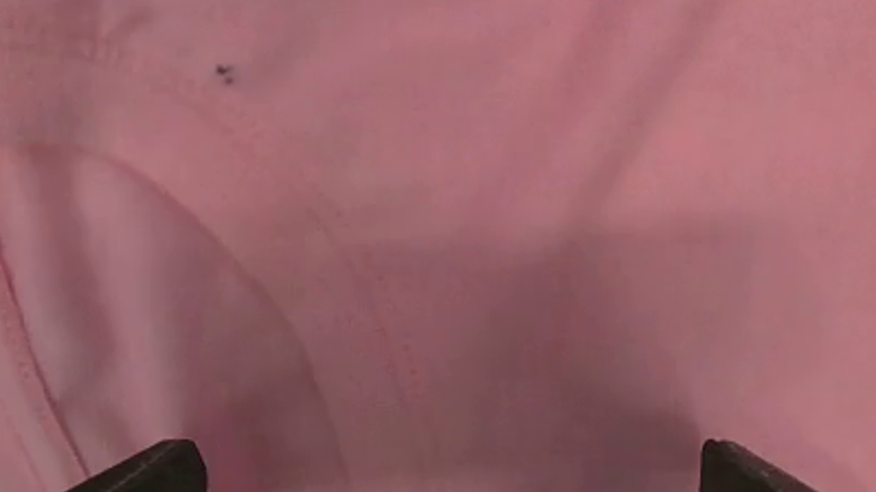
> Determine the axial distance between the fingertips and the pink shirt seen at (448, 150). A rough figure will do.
about 4 centimetres
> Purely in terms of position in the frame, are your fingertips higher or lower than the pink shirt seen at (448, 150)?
lower
